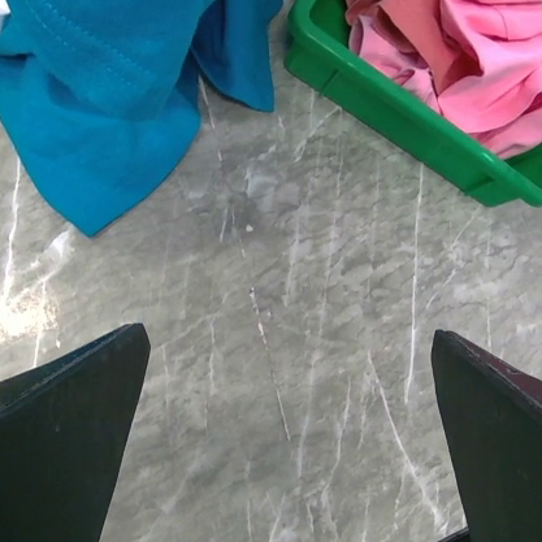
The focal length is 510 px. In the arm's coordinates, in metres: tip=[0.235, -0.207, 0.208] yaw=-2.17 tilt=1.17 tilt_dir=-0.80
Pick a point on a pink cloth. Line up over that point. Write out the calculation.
Pink cloth: at (490, 47)
Spot straight below the gripper: (172, 374)
Error right in the image ≈ 0.195 m
Error up in the image ≈ 0.237 m
Image right, in the arm's axes = (cos(yaw), sin(yaw)) = (cos(-2.17), sin(-2.17)) = (-0.564, -0.826)
Image up, in the arm's axes = (-sin(yaw), cos(yaw)) = (0.826, -0.564)
Move = error right × image right + error up × image up = 0.195 × (-0.564, -0.826) + 0.237 × (0.826, -0.564) = (0.086, -0.295) m
New position = tip + move = (0.235, -0.207) + (0.086, -0.295) = (0.321, -0.502) m
Distance to move = √(0.086² + (-0.295)²) = 0.307 m
Lined up to begin with (within 0.02 m)? 0.307 ≥ 0.02, so no
